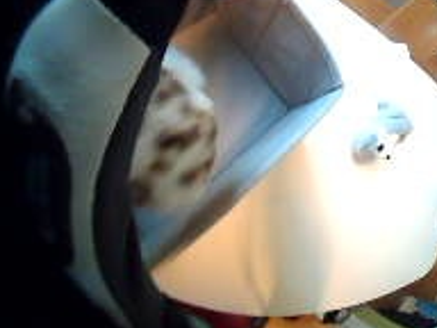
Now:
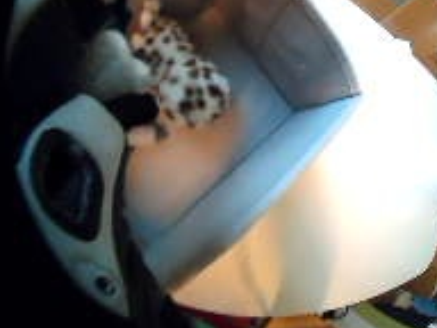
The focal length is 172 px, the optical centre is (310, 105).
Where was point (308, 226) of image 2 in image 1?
[304, 224]
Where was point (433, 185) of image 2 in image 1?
[434, 186]
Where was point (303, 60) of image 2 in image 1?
[293, 59]
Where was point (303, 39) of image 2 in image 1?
[292, 40]
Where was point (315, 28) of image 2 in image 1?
[301, 29]
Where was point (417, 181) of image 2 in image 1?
[417, 181]
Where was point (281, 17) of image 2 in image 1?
[272, 20]
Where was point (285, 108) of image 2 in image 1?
[281, 107]
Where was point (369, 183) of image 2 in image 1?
[366, 182]
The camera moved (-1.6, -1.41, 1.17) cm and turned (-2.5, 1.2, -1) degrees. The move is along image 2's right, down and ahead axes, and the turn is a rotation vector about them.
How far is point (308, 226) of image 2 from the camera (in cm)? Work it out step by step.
In image 1: (304, 224)
Lens distortion: too large to triangulate
Estimated depth ≈ 26.7 cm
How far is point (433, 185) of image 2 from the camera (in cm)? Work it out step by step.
In image 1: (434, 186)
Lens distortion: too large to triangulate
Estimated depth ≈ 46.3 cm
